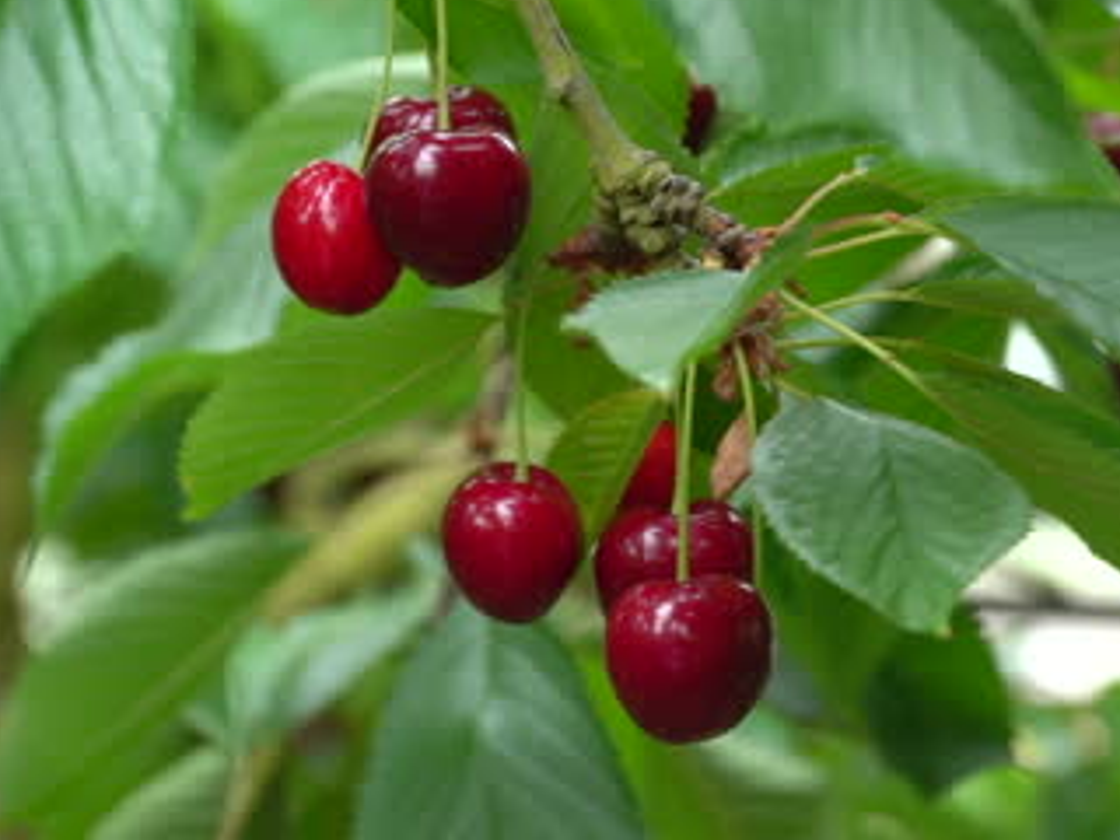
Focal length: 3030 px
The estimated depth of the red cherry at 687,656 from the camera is 425 mm.
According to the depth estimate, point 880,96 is 364 mm from the camera.
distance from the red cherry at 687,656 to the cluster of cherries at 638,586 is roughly 18 mm
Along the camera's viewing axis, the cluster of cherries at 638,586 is 439 mm out.
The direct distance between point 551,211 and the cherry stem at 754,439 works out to 52 mm.
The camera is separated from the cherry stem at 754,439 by 434 mm.
